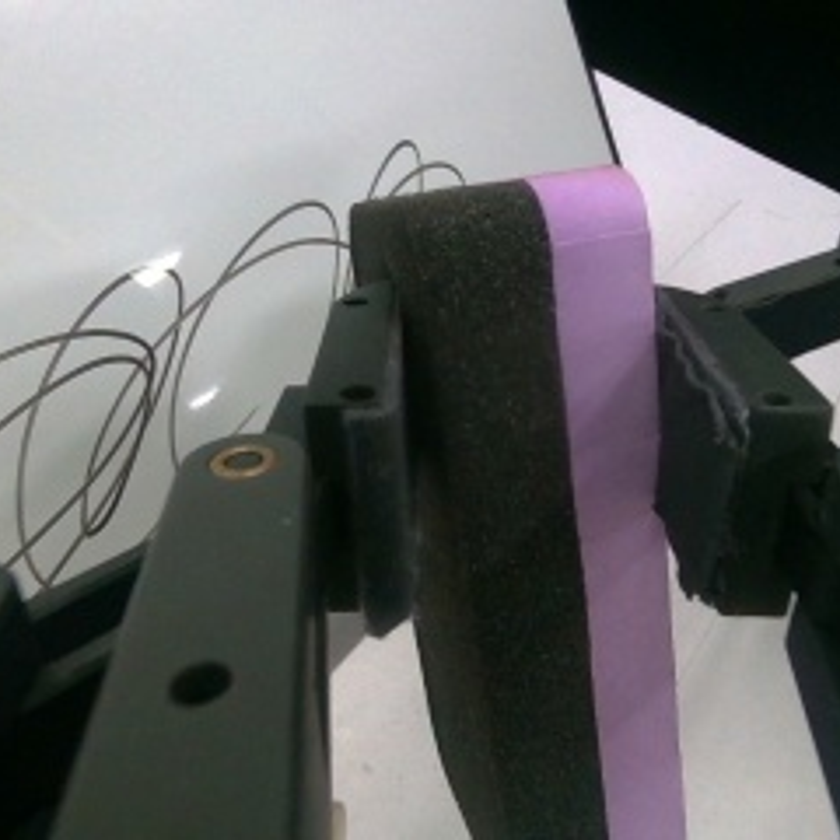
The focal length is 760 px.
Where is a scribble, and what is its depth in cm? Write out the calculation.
Pixel: (152, 358)
Edges: (7, 352), (95, 535)
Apparent span = sqrt((95 - 7)**2 + (535 - 352)**2) = 203 px
Physical span ~ 3.9 cm
Depth = focal length * physical span / apparent span = 760 * 3.9 / 203 = 14.6 cm
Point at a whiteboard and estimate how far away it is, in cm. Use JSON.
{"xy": [12, 155], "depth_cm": 14.1}
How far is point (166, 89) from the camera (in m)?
0.16
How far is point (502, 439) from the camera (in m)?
0.10
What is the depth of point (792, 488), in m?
0.09
